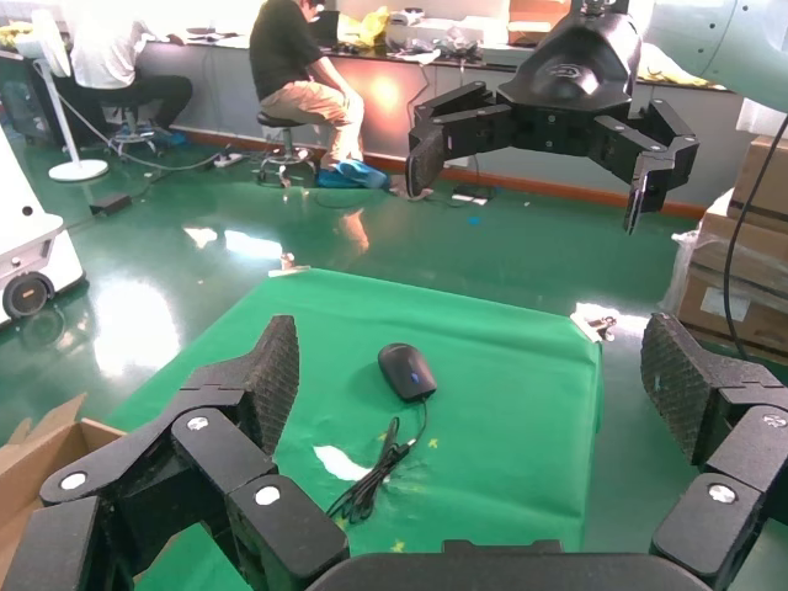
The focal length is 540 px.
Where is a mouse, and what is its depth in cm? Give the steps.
Position in the image: (408, 368)
Edges: (386, 381), (427, 362)
Span in the image = √((427 − 386)² + (381 − 362)²) = 45 px
Actual span ≈ 6.2 cm
Depth = focal length × actual span / span in the image = 540 × 6.2 / 45 = 74.4 cm
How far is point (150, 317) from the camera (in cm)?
212.9
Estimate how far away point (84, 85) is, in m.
3.321
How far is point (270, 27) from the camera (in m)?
2.906
